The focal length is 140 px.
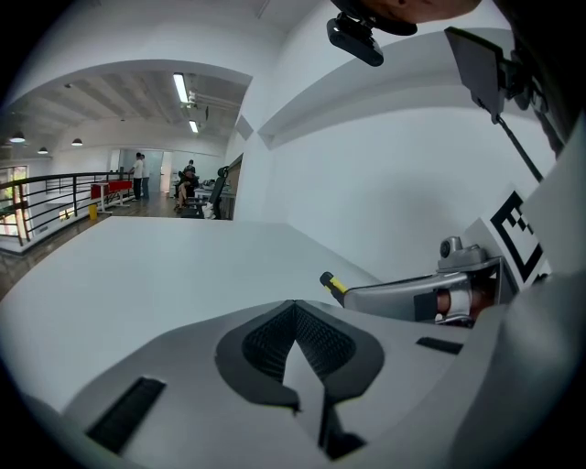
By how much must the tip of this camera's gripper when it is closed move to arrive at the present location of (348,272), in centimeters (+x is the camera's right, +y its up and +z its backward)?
(17.7, -7.8, -33.6)

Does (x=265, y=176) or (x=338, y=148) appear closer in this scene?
(x=338, y=148)

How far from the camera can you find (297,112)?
0.600 m

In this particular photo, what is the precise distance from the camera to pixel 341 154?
0.499m

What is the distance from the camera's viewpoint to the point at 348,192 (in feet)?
1.572

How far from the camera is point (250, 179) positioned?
1.286m

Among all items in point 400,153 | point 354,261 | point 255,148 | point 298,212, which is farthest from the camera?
point 255,148

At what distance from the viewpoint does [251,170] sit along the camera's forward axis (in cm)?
126.2

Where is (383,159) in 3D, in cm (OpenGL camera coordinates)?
(28.1, 23.6, -36.2)

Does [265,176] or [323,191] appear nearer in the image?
[323,191]

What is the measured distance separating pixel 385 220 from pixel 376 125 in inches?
13.26

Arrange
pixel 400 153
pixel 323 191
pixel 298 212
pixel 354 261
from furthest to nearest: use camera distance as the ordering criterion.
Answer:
pixel 298 212
pixel 323 191
pixel 354 261
pixel 400 153

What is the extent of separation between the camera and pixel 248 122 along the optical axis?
1083 mm

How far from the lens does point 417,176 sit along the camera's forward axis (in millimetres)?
283

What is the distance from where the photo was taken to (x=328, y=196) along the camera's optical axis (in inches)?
22.11

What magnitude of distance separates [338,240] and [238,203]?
1279 millimetres

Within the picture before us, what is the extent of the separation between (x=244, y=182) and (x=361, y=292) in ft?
4.903

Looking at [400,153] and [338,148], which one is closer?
[400,153]

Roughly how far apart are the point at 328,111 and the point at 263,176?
827mm

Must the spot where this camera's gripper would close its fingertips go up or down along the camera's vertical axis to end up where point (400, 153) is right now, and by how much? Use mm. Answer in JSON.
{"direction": "up", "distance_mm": 293}

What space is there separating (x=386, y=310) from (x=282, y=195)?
860mm

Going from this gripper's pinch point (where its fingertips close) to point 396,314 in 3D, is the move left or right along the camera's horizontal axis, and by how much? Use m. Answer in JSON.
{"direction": "right", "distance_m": 0.075}

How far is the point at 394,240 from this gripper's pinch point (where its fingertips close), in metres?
0.366

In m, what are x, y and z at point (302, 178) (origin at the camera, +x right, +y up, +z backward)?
(0.045, 0.300, -0.708)

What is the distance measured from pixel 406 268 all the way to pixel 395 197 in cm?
20.4

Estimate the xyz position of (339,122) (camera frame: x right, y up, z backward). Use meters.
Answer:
(0.195, 0.486, -0.488)

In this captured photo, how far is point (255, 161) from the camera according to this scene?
1.202m
